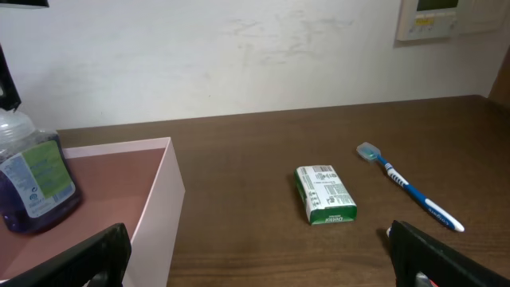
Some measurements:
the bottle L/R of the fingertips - Left
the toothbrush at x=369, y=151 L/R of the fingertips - Right
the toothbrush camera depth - 42.1 cm
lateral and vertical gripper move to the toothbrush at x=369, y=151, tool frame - Right: 18.8 cm and down: 11.7 cm
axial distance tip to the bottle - 15.5 cm
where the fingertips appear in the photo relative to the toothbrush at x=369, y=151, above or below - Below
